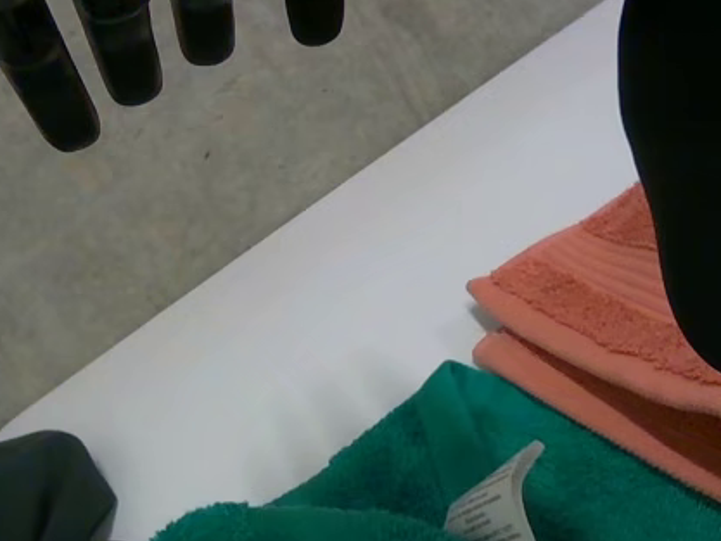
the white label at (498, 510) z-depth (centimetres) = 17.1
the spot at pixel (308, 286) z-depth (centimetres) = 52.4
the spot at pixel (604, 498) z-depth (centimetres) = 22.2
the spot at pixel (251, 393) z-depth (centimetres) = 43.0
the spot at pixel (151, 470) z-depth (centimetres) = 40.9
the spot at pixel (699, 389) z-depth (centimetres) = 22.1
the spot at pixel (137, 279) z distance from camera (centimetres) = 66.0
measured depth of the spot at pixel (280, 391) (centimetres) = 41.4
